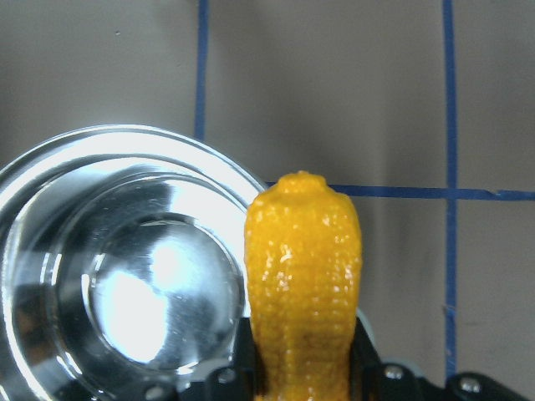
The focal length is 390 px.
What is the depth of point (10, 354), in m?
0.261
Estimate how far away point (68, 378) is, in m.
0.279
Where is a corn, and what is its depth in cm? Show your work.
Pixel: (303, 248)
Edge pixels: (247, 286), (359, 286)
Size in pixels = 359 - 247 = 112 px
Real size: about 4.0 cm
Distance = focal length * real size / size in pixels = 390 * 4.0 / 112 = 13.9 cm
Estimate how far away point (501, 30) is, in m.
0.368
